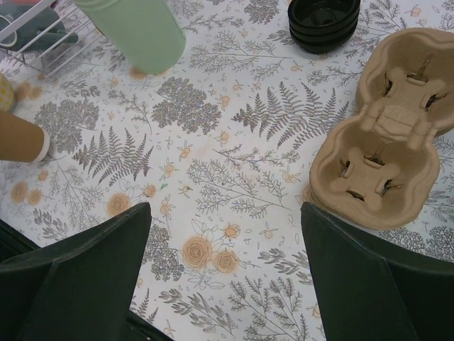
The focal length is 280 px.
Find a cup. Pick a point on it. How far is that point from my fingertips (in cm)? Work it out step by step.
Where the fingertips would meet: pixel (224, 209), depth ≈ 14.9 cm
Cup: pixel (24, 142), depth ≈ 43.0 cm
Ahead = object depth − fingertip depth = 43.0 − 14.9 = 28.1 cm
Right of the fingertips ≈ -31.5 cm
Down from the fingertips ≈ -6.8 cm
Total distance = √(ahead² + right² + down²) = √(28.1² + (-31.5)² + (-6.8)²) = 42.8 cm
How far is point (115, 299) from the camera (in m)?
0.105
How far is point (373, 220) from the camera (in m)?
0.258
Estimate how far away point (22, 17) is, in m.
0.427
